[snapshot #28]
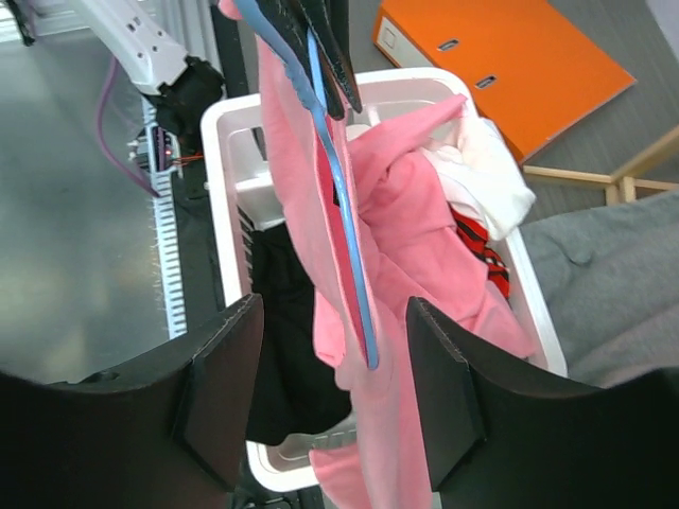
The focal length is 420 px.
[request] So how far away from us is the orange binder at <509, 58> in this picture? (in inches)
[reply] approximately 23.9 in
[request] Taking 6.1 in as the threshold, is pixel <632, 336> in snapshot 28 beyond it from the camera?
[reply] yes
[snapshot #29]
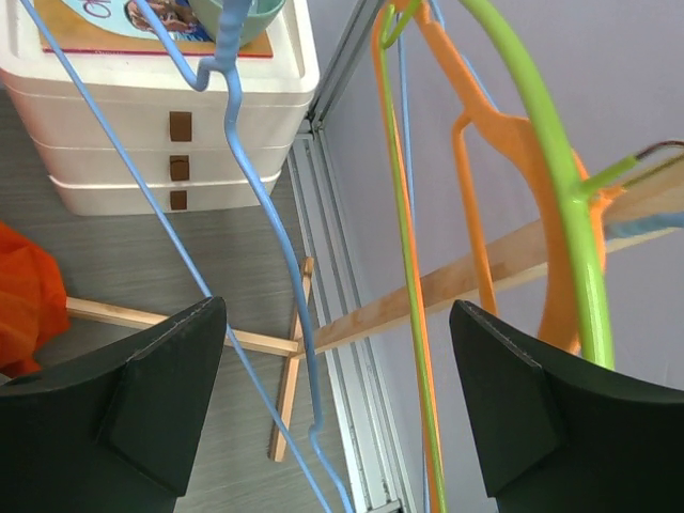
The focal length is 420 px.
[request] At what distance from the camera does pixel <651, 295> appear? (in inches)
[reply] approximately 11.7 in
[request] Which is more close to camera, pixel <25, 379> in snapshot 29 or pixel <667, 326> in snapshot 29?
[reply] pixel <25, 379> in snapshot 29
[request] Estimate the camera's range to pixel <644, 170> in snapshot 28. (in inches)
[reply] approximately 21.4 in
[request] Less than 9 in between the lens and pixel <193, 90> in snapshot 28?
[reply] no
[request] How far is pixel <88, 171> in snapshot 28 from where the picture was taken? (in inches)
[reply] approximately 24.2 in
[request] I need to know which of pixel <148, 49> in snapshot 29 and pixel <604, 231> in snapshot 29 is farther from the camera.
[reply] pixel <148, 49> in snapshot 29
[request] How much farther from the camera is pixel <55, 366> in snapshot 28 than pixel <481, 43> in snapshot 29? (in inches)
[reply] 4.9 in
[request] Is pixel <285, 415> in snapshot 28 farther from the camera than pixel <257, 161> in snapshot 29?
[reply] no
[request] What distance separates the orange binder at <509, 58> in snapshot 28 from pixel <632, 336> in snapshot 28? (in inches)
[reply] approximately 17.2 in
